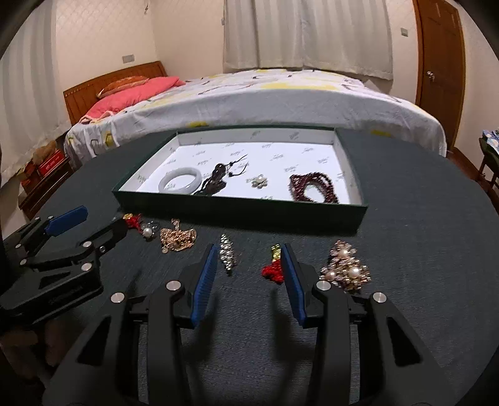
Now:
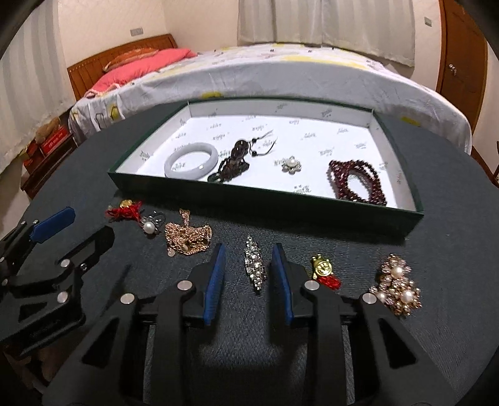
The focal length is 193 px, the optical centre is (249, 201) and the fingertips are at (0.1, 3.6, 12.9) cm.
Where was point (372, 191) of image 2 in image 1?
[326, 196]
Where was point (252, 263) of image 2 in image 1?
[225, 252]
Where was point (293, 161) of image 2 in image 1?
[260, 178]
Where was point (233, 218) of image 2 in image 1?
[212, 223]
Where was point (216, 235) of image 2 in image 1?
[200, 236]
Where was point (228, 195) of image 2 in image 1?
[209, 204]
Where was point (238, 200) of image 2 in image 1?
[217, 208]
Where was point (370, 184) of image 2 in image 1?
[325, 190]
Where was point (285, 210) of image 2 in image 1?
[250, 213]
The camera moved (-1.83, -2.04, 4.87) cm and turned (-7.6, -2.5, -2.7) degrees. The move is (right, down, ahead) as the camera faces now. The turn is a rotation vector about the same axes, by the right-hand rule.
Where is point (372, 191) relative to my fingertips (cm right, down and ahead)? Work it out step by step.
Same point in image 1: (326, 196)
Lens distortion: too large to triangulate
Depth by eye ≈ 15.8 cm
Right of the camera ≈ 11.9 cm
Down from the camera ≈ -1.0 cm
From the fingertips = (right, down, depth) - fingertips = (11.9, -1.0, 15.8) - (0.1, 3.6, 12.9) = (11.8, -4.6, 2.9) cm
If I closed now, would that point be between the fingertips? no
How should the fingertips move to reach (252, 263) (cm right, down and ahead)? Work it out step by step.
Same point in image 1: (225, 252)
Lens distortion: small
With the camera's turn undone = (225, 252) rotated by (7.6, 2.5, 2.7) degrees = (232, 224)
Disparity in y = 224 - 263 = -39 px
Pixels from centre = 224 - 201 = 23 px
Depth = (focal length · move down - pixels from centre · move ahead) / disparity = (193 · (-2.04) - 23 · 4.87) / (-39) = (-393.72 - 112.01) / (-39) = -505.73 / (-39) = 13.0 cm
Right of the camera ≈ 0.3 cm
Down from the camera ≈ 4.3 cm
From the fingertips = (right, down, depth) - fingertips = (0.3, 4.3, 13.0) - (0.1, 3.6, 12.9) = (0.2, 0.7, 0.1) cm
If I closed now, would that point be between the fingertips? yes
